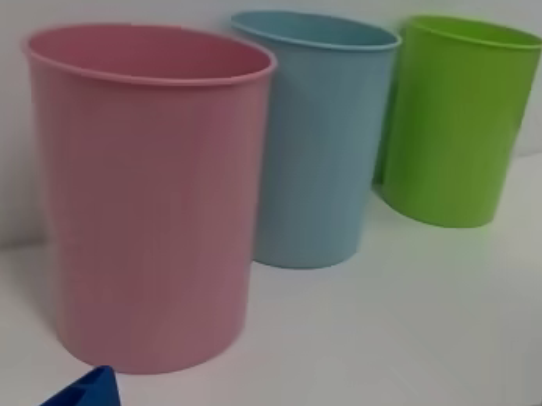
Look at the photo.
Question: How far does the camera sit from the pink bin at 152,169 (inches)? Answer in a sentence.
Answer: The estimated depth of the pink bin at 152,169 from the camera is 14.9 in.

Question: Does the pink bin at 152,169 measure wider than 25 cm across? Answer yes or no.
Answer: no

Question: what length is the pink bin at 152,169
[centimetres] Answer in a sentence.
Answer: At full length, the pink bin at 152,169 measures close to 26.8 cm.

